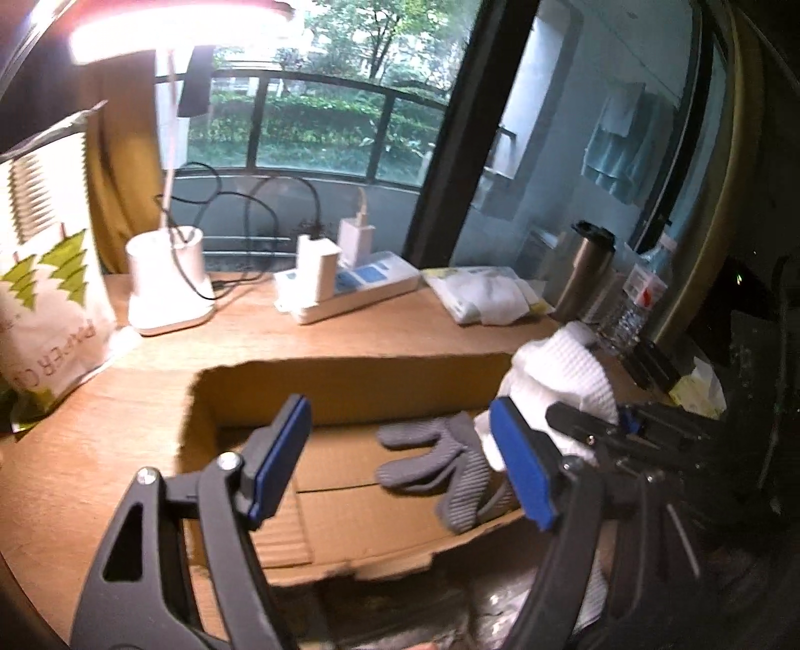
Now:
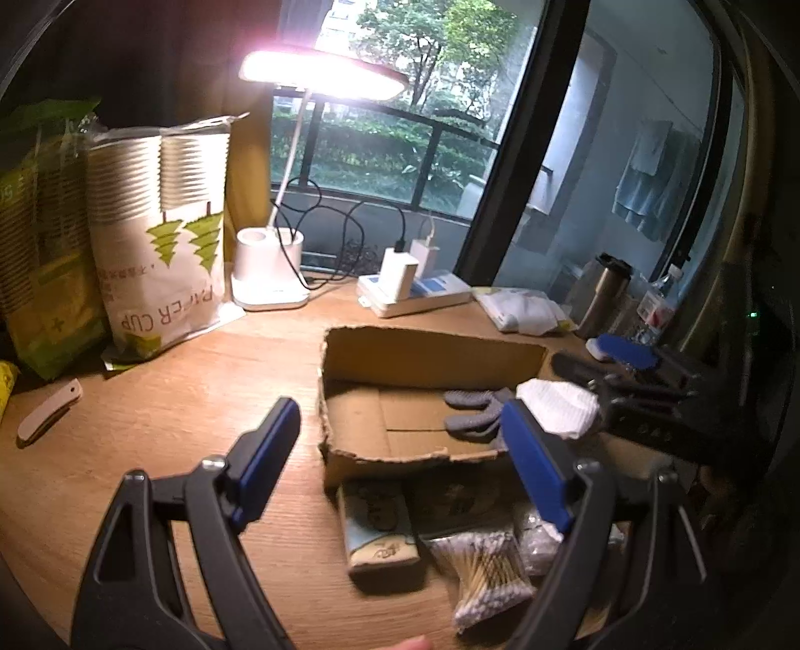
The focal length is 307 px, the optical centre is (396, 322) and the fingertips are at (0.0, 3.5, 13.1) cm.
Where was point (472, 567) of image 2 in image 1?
out of view
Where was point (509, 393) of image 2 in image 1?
[466, 421]
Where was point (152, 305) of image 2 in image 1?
[31, 358]
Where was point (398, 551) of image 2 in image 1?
out of view
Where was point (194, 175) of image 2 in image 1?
[40, 197]
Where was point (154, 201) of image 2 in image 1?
[11, 238]
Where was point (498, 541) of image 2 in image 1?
[444, 642]
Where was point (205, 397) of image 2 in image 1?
[99, 458]
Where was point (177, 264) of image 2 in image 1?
[43, 306]
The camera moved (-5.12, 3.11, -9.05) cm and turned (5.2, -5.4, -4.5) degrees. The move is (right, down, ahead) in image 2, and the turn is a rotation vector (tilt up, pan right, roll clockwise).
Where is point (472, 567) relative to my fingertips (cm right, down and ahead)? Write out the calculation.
In image 1: out of view, so can't triangulate
Estimated depth ≈ 15.0 cm
Right of the camera ≈ 5.0 cm
Down from the camera ≈ 16.2 cm
From the fingertips = (right, down, depth) - fingertips = (5.0, 16.2, 15.0) - (0.0, 3.5, 13.1) = (5.0, 12.7, 1.9) cm
Between the fingers? no
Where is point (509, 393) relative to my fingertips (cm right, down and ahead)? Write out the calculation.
In image 1: (466, 421)
Lens distortion: small
Without the rotation = (466, 421) rotated by (-5.2, 5.4, 4.5) degrees = (491, 463)
Shift in y = 463 - 393 = 70 px
Pixels from centre = 463 - 322 = 141 px
Depth = (focal length × move down - pixels from centre × move ahead) / shift = (307 × 3.11 - 141 × (-9.05)) / 70 = (954.77 - (-1276.05)) / 70 = 2230.82 / 70 = 31.9 cm
Right of the camera ≈ 12.6 cm
Down from the camera ≈ 8.0 cm
From the fingertips = (right, down, depth) - fingertips = (12.6, 8.0, 31.9) - (0.0, 3.5, 13.1) = (12.6, 4.5, 18.8) cm
Between the fingers? no
